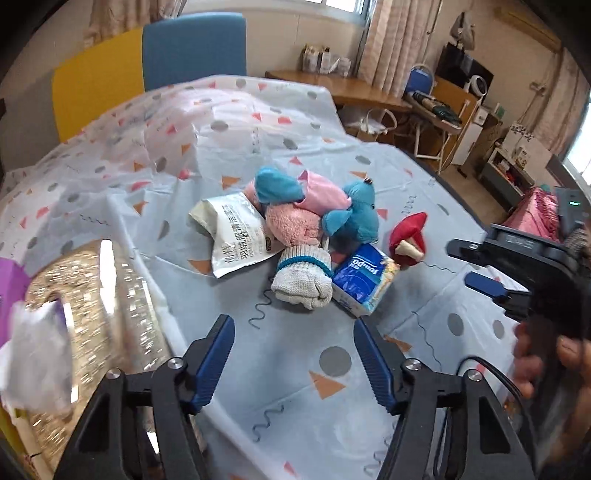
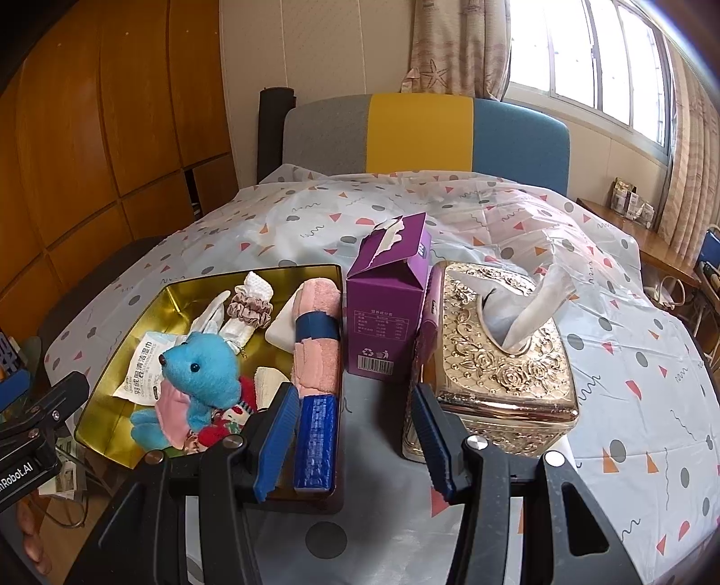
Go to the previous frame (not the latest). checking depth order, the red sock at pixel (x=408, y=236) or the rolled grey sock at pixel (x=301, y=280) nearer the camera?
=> rolled grey sock
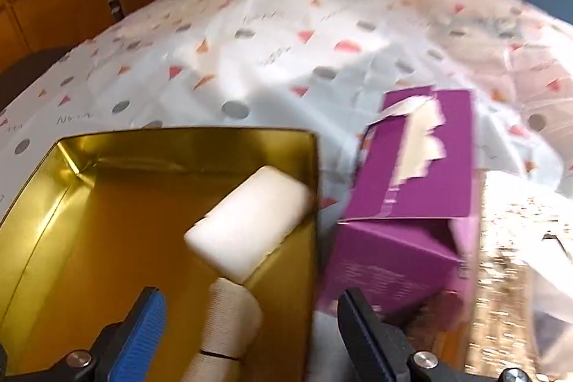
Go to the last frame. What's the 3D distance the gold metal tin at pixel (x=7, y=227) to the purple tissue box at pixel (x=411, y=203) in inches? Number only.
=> 13.0
